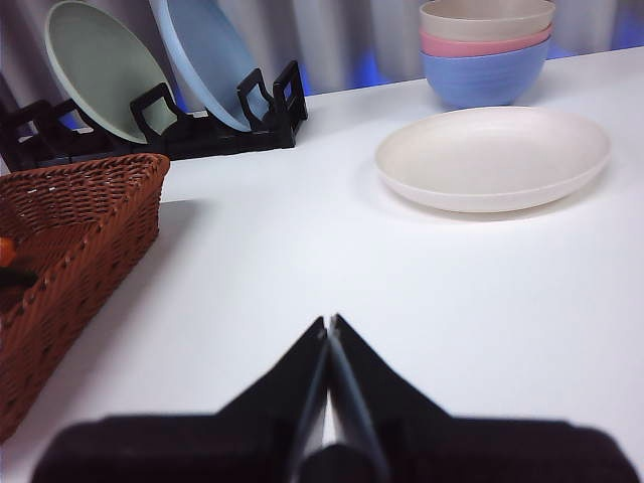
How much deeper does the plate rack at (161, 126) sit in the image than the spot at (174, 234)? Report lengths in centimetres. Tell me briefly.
Looks like 23 cm.
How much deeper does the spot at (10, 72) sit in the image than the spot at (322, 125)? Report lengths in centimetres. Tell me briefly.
Looks like 16 cm.
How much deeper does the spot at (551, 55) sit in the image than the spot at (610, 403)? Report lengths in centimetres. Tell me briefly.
Looks like 49 cm.
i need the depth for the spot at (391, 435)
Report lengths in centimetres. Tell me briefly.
Estimated at 6 cm.
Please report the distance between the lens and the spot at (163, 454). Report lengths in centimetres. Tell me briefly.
5 cm or so.
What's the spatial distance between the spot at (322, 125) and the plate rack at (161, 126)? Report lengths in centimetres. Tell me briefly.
approx 23 cm
